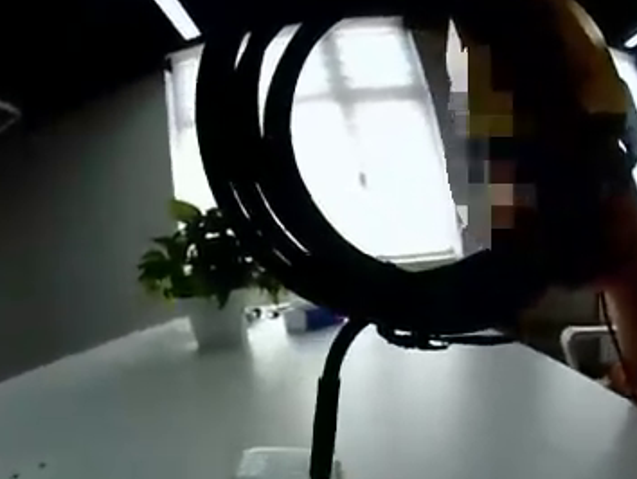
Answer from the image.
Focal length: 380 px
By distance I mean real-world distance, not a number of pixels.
**Question:** how far between the point at <4, 280> and the point at <173, 67>
A rough figure will do.
**Answer:** approx. 2.1 metres

**Question:** how far between the point at <398, 233> and the point at <305, 433>
A rough figure will do.
**Answer:** approx. 2.1 metres

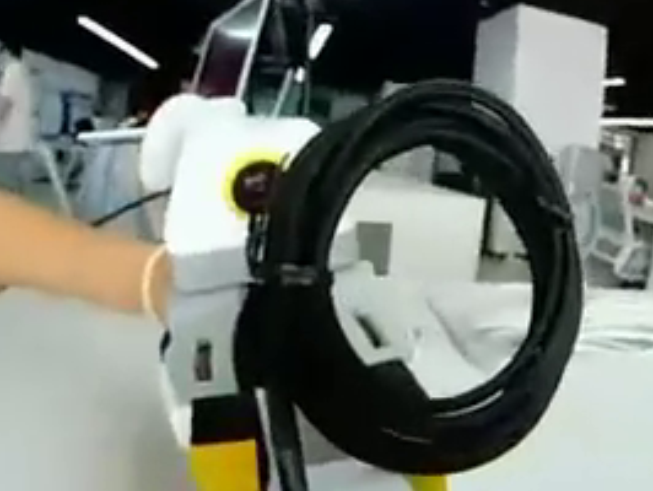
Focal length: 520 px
**Question:** how far between the point at <362, 175> and the point at <487, 308>
A rough figure will do.
**Answer:** approx. 0.5 metres

**Question:** how far between the point at <123, 38> and the point at <440, 231>
A rough figure will do.
**Answer:** approx. 4.4 metres

